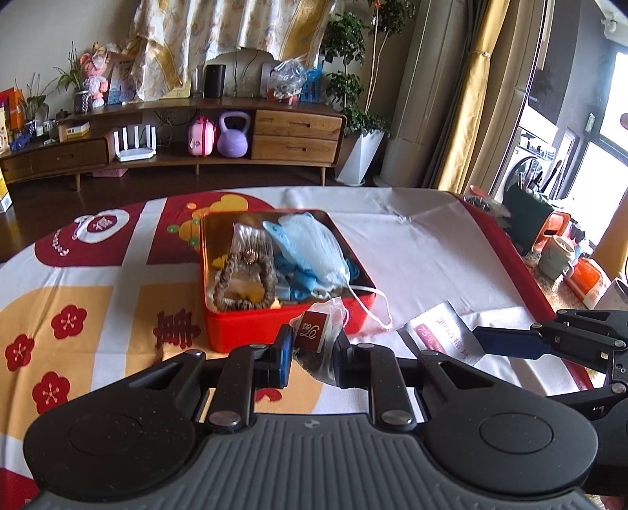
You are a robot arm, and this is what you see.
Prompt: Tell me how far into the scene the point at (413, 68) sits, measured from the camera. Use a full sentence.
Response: The scene depth at the point at (413, 68) is 1.43 metres.

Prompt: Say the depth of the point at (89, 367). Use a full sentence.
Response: Along the camera's viewing axis, the point at (89, 367) is 0.23 metres out.

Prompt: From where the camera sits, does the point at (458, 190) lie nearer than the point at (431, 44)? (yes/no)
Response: no

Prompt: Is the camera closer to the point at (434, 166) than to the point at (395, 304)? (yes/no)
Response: no

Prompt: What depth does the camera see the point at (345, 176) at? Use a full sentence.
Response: Judging by eye, the point at (345, 176) is 1.83 metres from the camera.

